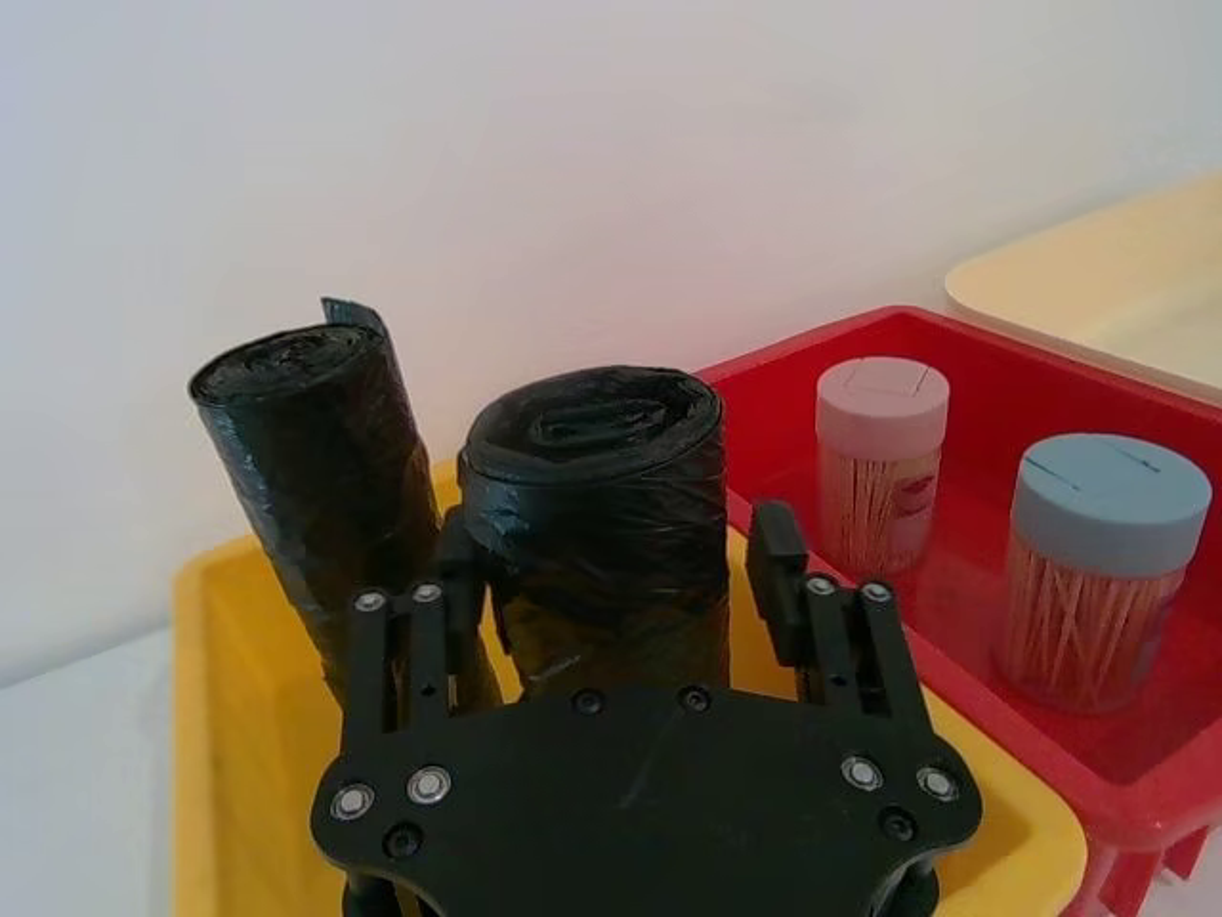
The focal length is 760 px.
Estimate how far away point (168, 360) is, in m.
0.327
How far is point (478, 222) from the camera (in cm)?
34.9
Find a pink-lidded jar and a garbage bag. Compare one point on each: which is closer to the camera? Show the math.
Pink-lidded jar: pixel (879, 469), depth ≈ 30.6 cm
Garbage bag: pixel (596, 499), depth ≈ 14.7 cm
Depths: 14.7 < 30.6
Closer: garbage bag
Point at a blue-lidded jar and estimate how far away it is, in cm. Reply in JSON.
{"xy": [1106, 574], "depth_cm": 22.9}
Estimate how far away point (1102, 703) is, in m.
0.262
